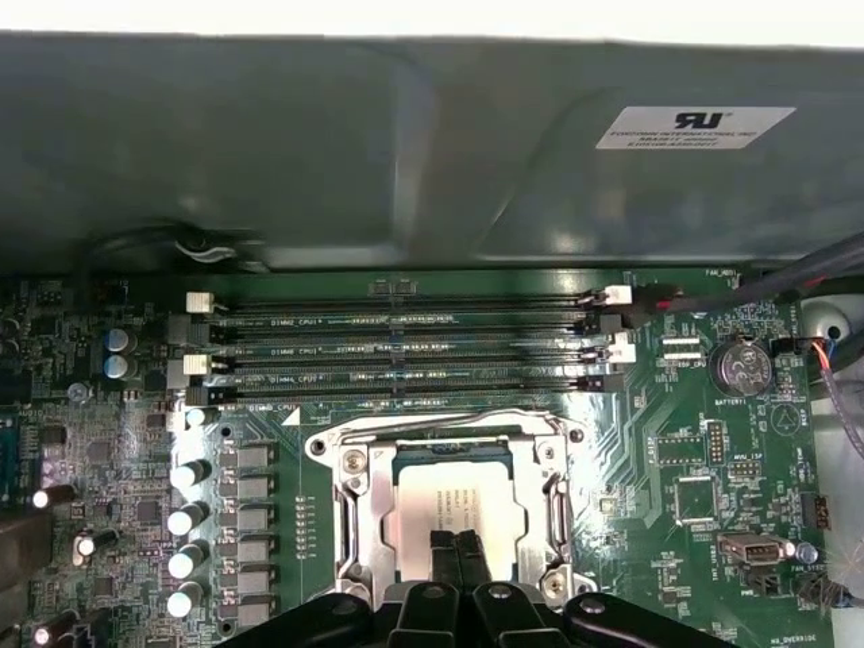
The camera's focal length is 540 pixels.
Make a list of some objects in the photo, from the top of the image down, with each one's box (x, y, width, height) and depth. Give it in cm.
- black cable: [664, 232, 200, 80]; 13.7 cm
- green motherboard: [0, 269, 833, 379]; 18.6 cm
- black memory slot: [232, 296, 354, 21]; 19.6 cm
- black memory slot: [234, 362, 346, 28]; 19.0 cm
- metal CPU socket: [305, 409, 292, 200]; 18.6 cm
- white cylindrical capacitor: [170, 460, 37, 29]; 17.7 cm
- white cylindrical capacitor: [32, 485, 45, 24]; 17.1 cm
- white cylindrical capacitor: [167, 502, 40, 34]; 17.6 cm
- white cylindrical capacitor: [167, 541, 40, 39]; 17.4 cm
- white cylindrical capacitor: [167, 582, 37, 36]; 17.4 cm

